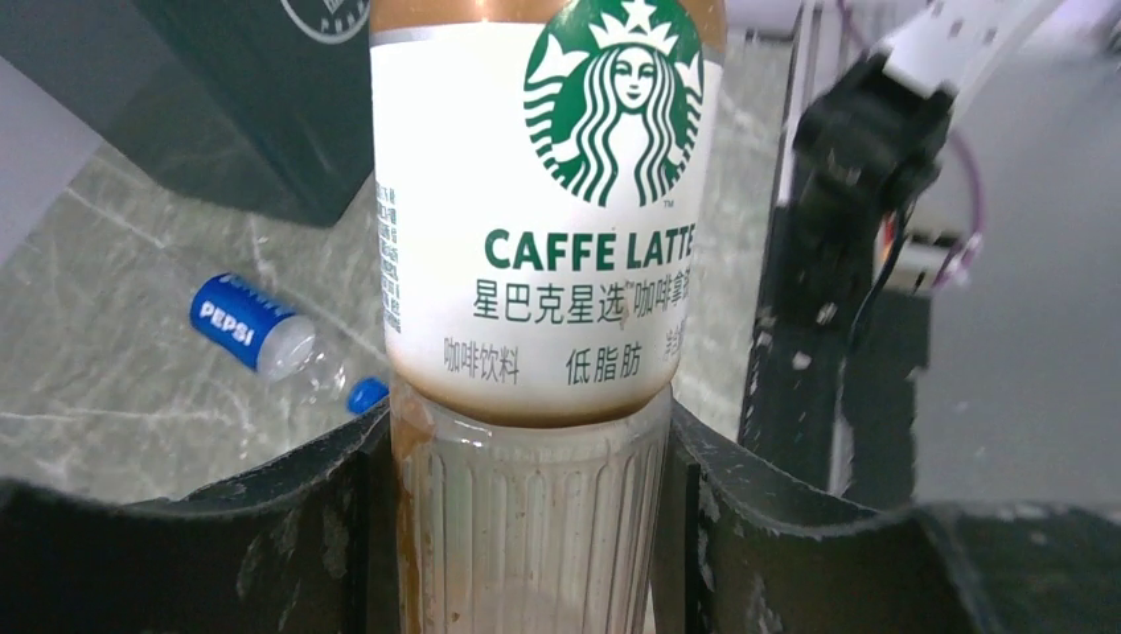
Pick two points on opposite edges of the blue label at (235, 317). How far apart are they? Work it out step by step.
Real size ~ 5.2 cm
Edges: (217, 344), (257, 288)
Apparent size = sqrt((257 - 217)**2 + (344 - 288)**2) = 69 px
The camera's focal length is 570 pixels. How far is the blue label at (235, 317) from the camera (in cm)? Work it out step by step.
Distance = focal length * real size / apparent size = 570 * 5.2 / 69 = 43.0 cm
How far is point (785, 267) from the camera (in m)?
0.46
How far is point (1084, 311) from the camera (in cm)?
42.3
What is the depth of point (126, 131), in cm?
47.1
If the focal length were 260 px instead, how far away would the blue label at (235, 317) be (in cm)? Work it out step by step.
Distance = focal length * real size / apparent size = 260 * 5.2 / 69 = 19.6 cm
